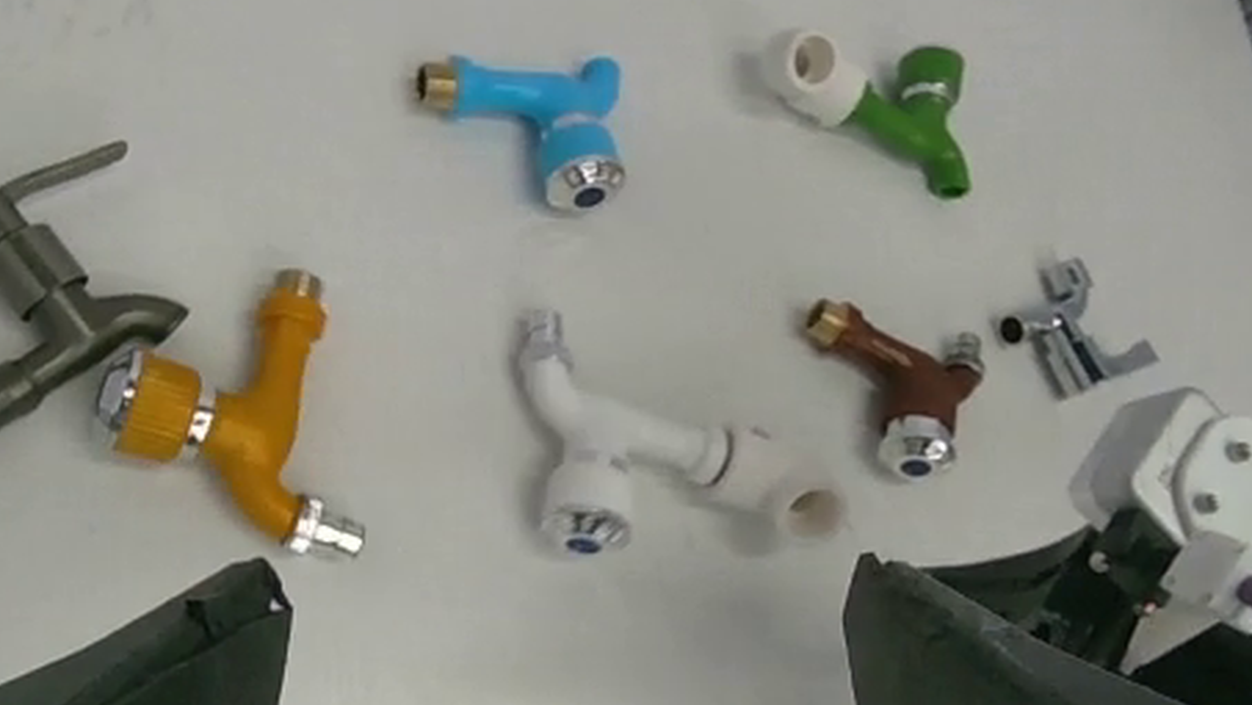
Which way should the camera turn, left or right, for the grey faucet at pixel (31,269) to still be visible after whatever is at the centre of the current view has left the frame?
left
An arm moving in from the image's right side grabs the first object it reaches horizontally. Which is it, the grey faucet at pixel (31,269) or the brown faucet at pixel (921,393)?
the brown faucet
